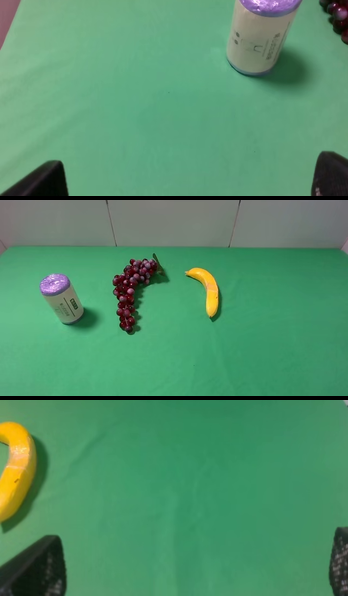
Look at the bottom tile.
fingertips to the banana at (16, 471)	40 cm
